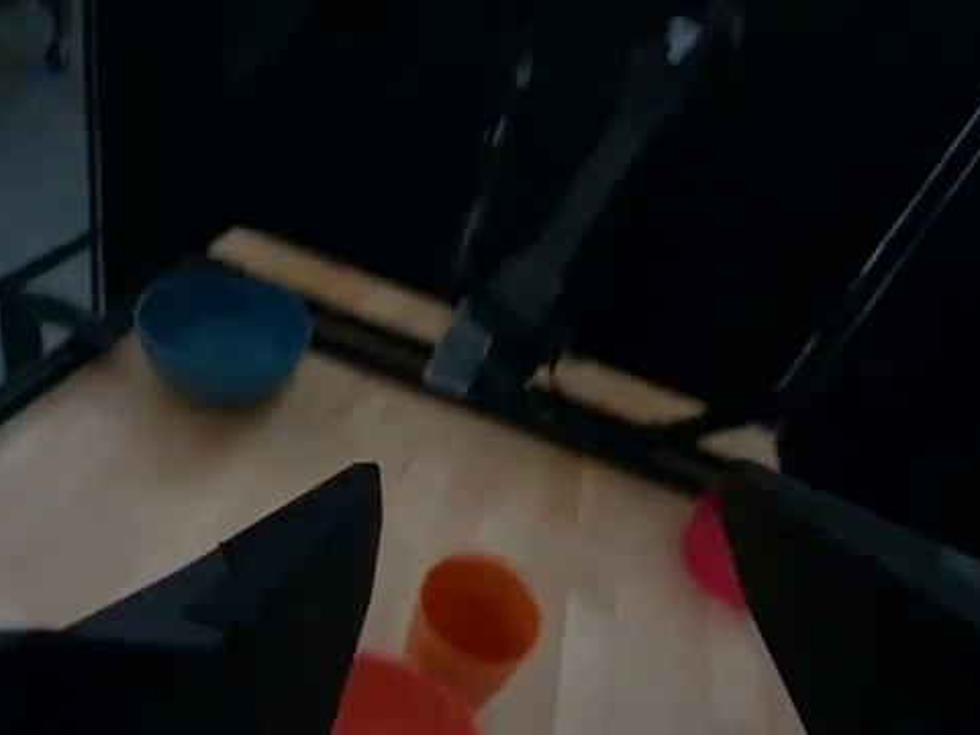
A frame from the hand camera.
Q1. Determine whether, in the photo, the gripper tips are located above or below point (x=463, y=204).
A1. below

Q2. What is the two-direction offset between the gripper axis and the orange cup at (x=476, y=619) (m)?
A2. left by 0.019 / down by 0.237

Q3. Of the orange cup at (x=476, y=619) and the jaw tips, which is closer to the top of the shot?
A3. the jaw tips

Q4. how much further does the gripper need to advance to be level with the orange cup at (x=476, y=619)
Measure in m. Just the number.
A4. 0.247

